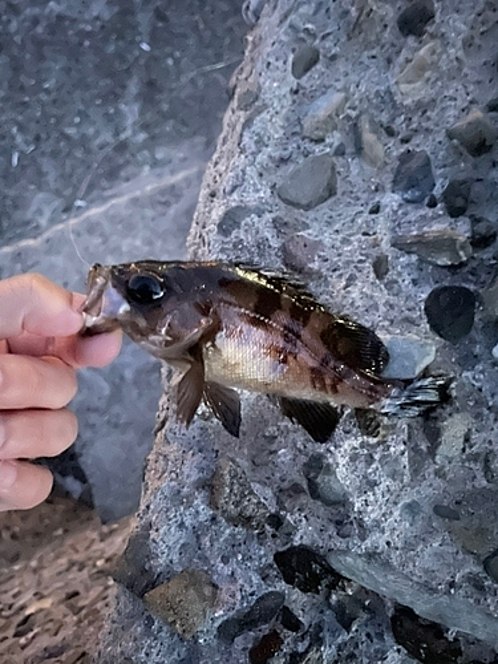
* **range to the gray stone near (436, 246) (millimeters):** 442
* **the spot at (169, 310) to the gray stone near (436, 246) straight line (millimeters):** 123
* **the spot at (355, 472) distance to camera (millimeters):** 456
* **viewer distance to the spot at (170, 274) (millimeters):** 379
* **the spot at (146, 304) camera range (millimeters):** 377
